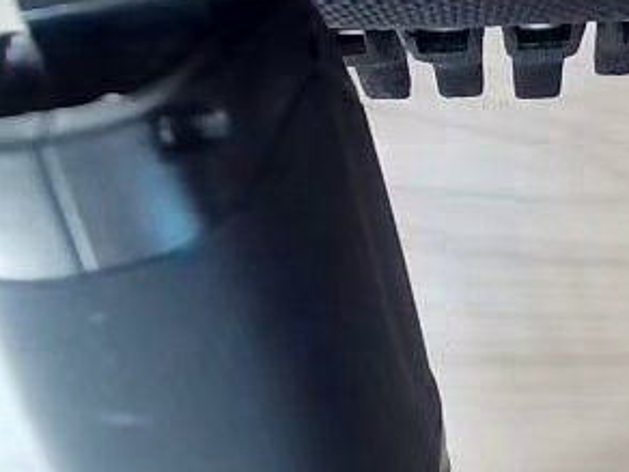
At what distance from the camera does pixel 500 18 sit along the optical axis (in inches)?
2.86

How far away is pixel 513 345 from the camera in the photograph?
22.8 centimetres

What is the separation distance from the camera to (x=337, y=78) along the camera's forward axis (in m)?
0.064

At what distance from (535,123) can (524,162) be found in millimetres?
14

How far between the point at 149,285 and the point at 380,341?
0.025 metres

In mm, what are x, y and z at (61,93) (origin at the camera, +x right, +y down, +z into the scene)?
(-19, -11, 56)

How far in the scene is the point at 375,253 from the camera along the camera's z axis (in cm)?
6.8

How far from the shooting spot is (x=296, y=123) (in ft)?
0.184

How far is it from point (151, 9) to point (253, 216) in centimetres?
1.8

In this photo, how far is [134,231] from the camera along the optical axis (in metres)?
0.051

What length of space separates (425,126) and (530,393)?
0.106 meters

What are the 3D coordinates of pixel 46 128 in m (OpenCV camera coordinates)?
(-0.018, -0.007, 0.049)

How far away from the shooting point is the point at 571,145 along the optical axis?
0.718 feet

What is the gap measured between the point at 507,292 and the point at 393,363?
165mm

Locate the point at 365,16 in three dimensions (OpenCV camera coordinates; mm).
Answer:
(6, -25, 72)

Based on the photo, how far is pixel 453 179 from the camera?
0.703 ft

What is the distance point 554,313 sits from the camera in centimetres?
22.9
